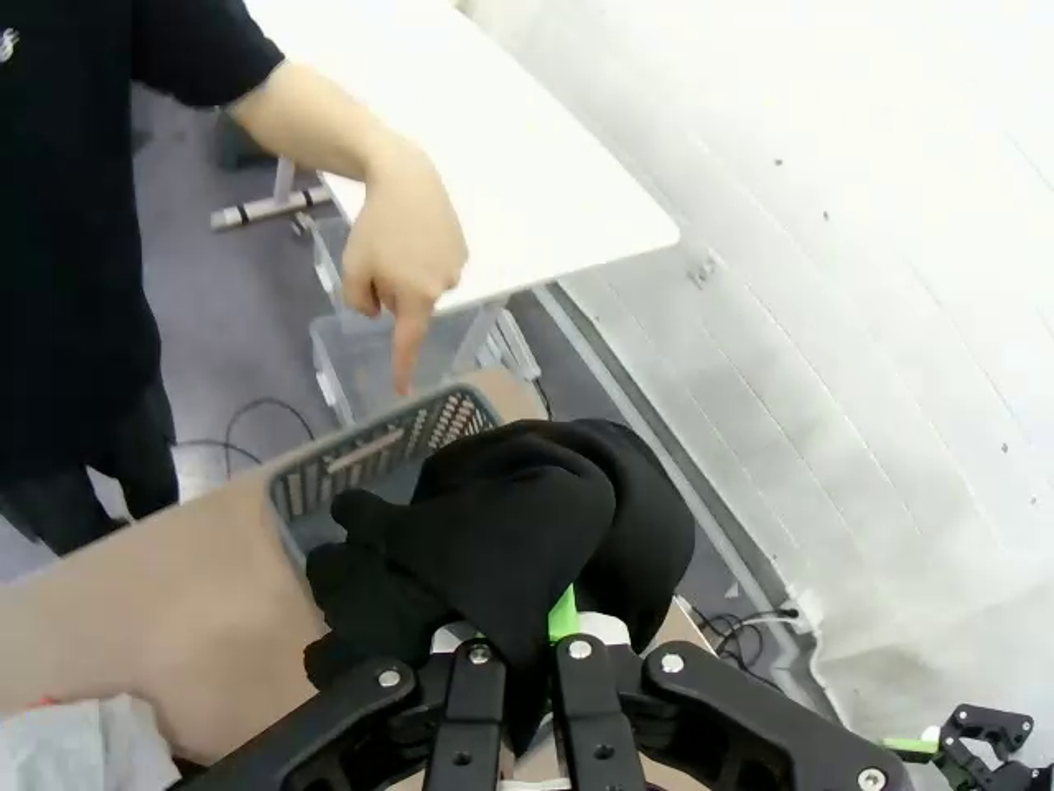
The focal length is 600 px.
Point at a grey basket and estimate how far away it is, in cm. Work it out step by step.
Pixel: (374, 457)
Opposite edges: (282, 523), (486, 398)
Size in pixels = √((486 - 282)² + (523 - 398)²) = 239 px
Actual size ≈ 22.8 cm
Depth = focal length · actual size / size in pixels = 600 · 22.8 / 239 = 57.2 cm
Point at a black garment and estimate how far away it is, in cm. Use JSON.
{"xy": [56, 510], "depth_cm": 61.3}
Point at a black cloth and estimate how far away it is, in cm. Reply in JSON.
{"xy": [78, 330], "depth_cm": 44.3}
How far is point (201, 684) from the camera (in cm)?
43.5
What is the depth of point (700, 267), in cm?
161.0
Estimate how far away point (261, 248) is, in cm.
175.7
